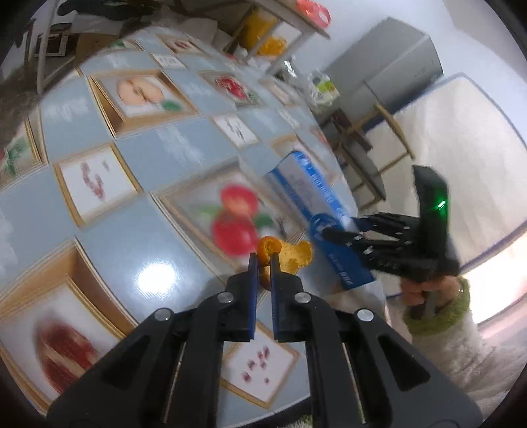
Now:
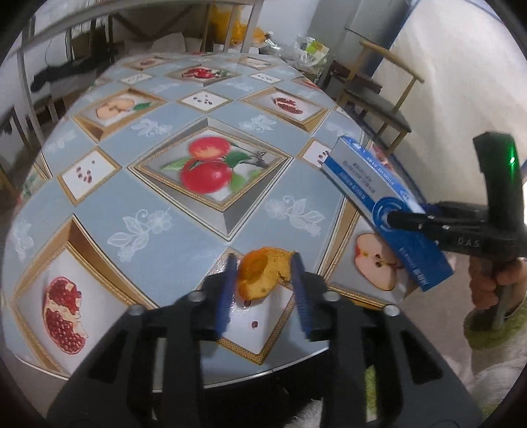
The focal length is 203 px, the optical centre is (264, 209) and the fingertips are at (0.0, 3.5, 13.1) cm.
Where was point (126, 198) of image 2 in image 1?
[148, 241]
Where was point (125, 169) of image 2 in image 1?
[148, 196]
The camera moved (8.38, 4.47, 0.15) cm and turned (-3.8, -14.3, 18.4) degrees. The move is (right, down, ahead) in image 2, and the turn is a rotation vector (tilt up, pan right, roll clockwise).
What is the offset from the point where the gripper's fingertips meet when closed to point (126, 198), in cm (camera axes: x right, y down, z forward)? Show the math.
Match in image 1: (148, 241)
Lens distortion: too large to triangulate
Depth ~ 15.3 cm
Right of the camera ~ -12.5 cm
Down from the camera ~ -1.0 cm
Offset = (right, down, depth) - fingertips = (-12.5, -1.0, 15.3) - (0.0, 3.5, 13.1) = (-12.5, -4.5, 2.2) cm
Is that point where the fingertips would close? no
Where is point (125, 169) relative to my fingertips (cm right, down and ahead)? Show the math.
Match in image 1: (148, 196)
Lens distortion: too large to triangulate
Depth ~ 17.0 cm
Right of the camera ~ -14.3 cm
Down from the camera ~ -4.1 cm
Offset = (right, down, depth) - fingertips = (-14.3, -4.1, 17.0) - (0.0, 3.5, 13.1) = (-14.3, -7.6, 3.9) cm
Is that point where the fingertips would close? no
